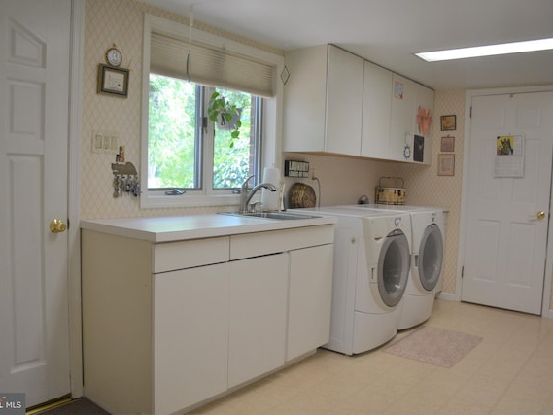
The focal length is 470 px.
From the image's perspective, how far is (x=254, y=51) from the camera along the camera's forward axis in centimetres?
328

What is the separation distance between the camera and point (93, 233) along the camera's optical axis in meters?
2.32

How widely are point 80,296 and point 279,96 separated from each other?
6.60ft

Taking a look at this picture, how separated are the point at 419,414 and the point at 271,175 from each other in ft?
5.69

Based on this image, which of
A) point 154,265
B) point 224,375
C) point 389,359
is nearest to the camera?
point 154,265

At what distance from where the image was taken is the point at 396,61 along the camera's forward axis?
374 cm

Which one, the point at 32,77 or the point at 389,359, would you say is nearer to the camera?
the point at 32,77

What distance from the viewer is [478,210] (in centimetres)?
463

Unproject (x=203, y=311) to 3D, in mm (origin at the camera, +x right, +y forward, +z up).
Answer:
(-351, 2237, -500)

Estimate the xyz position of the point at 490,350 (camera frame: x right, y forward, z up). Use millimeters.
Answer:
(1539, 3386, -1029)

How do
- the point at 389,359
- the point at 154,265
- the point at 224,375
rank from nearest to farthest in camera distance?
the point at 154,265
the point at 224,375
the point at 389,359

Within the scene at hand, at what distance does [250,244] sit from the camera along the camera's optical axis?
249 centimetres

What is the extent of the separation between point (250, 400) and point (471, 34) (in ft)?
8.46

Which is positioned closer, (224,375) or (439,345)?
(224,375)

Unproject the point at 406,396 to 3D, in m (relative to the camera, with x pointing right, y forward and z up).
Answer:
(0.73, 2.62, -1.05)

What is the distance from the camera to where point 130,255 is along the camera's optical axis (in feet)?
6.92

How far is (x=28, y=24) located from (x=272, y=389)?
2.23m

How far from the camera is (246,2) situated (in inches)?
101

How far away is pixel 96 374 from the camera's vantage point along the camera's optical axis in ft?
7.73

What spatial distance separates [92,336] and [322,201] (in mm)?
2280

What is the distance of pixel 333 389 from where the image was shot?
8.73ft

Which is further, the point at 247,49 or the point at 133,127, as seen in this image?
the point at 247,49

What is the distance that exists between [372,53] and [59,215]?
8.17 ft
